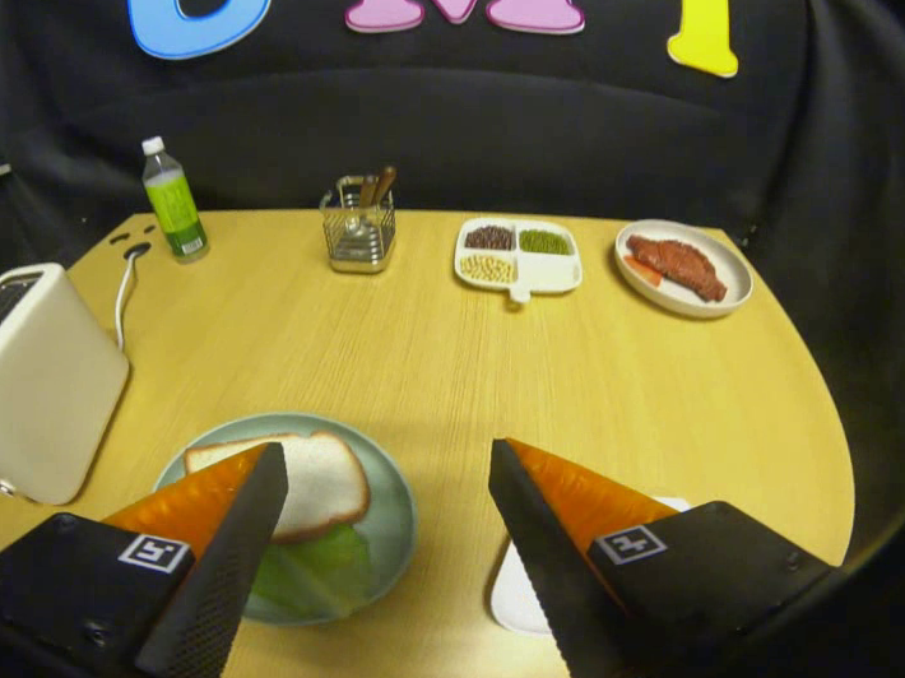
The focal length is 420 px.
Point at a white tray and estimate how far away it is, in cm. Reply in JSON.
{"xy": [547, 273], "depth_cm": 47.4}
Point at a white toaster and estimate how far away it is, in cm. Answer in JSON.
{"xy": [42, 360], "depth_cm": 25.0}
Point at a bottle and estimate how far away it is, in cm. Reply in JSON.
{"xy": [161, 175], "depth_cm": 50.9}
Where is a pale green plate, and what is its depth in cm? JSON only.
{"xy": [388, 525], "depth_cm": 25.1}
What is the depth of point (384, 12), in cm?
49.1
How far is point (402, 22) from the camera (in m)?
0.50
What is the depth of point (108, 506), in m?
0.27
